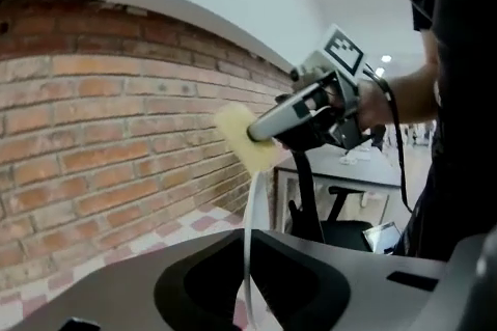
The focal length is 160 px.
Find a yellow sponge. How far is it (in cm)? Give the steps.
Location: (233, 117)
Edges: (224, 106), (268, 168)
Size in the image = √((268 − 224)² + (168 − 106)²) = 76 px
Real size ≈ 9.4 cm
Depth = focal length × real size / size in the image = 160 × 9.4 / 76 = 19.8 cm
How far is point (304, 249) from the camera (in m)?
0.074
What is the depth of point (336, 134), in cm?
19.5
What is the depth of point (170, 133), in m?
0.472
